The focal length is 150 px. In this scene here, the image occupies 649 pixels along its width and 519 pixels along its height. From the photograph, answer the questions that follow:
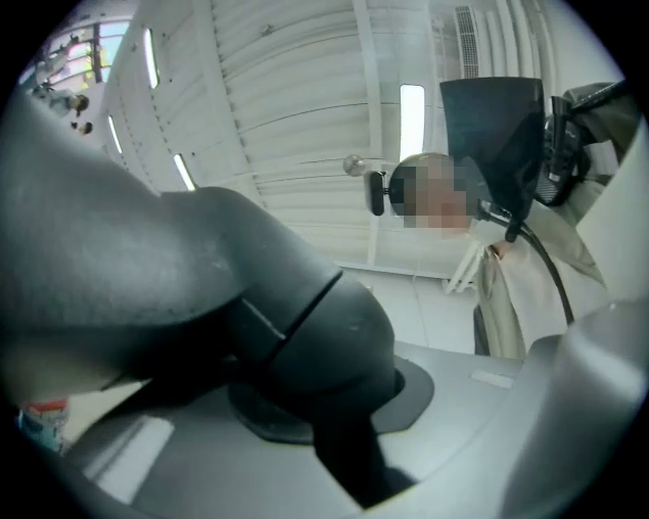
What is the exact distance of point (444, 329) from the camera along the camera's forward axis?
1.54m

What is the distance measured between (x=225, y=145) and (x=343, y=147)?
1.46 meters

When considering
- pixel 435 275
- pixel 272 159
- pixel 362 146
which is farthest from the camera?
pixel 435 275

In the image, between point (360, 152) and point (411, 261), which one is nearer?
point (360, 152)

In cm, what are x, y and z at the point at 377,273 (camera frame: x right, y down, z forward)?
(88.5, 23.1, 249.0)

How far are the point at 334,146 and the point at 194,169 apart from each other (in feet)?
8.23

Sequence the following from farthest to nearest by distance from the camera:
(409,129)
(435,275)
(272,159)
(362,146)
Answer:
(435,275) → (272,159) → (362,146) → (409,129)

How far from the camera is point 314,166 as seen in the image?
145.6 centimetres

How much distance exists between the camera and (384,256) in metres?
2.26

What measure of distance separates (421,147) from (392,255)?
150.9 cm

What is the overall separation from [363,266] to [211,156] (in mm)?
2932

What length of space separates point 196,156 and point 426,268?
4.14 metres

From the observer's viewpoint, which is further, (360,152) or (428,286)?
(428,286)

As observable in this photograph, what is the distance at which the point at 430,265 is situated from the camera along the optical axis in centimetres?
208.1

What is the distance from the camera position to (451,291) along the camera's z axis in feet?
6.34

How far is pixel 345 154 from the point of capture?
1.45 m

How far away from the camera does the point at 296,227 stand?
2410 mm

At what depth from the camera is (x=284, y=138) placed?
1.46 m

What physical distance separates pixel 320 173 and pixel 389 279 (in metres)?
1.85

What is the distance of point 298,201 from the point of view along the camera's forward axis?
2067 millimetres

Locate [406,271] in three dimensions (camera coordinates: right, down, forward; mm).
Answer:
(1246, 182, 2192)

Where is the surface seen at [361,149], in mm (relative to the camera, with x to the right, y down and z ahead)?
(381, -1134, 1370)

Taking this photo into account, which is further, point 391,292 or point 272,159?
point 391,292
